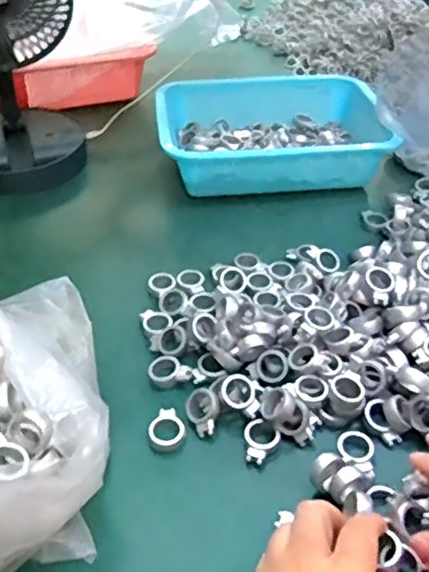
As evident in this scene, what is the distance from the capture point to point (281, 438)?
46.0 cm

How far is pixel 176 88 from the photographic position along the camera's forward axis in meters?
0.749

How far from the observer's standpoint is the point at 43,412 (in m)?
0.385

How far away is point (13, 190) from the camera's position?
0.695 m

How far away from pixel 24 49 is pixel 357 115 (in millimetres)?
406

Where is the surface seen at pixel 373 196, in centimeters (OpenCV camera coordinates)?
(18.0, -10.1, 70.1)

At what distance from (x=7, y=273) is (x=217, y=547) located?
1.039 feet

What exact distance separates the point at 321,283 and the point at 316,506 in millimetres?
241

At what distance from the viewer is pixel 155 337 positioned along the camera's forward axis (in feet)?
1.731

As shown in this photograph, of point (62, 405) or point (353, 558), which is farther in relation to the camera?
point (62, 405)

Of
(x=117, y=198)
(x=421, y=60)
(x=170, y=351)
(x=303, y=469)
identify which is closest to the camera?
(x=303, y=469)

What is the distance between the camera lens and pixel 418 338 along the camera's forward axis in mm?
485

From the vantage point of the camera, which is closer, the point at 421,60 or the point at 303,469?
the point at 303,469

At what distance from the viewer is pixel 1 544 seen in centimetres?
36.0

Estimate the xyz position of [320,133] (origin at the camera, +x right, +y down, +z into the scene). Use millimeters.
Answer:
(130, -189, 758)

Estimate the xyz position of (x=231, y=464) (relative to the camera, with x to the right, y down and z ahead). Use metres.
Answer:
(0.012, 0.125, 0.449)

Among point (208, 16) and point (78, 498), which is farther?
point (208, 16)

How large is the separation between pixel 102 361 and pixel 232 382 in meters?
0.112

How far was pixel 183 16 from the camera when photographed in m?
0.821

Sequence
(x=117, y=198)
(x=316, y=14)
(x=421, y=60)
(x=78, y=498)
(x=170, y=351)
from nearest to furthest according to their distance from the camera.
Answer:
(x=78, y=498) → (x=170, y=351) → (x=117, y=198) → (x=421, y=60) → (x=316, y=14)

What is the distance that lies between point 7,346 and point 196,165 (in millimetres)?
320

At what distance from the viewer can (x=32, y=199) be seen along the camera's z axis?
0.698 meters

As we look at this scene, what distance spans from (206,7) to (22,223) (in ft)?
1.439
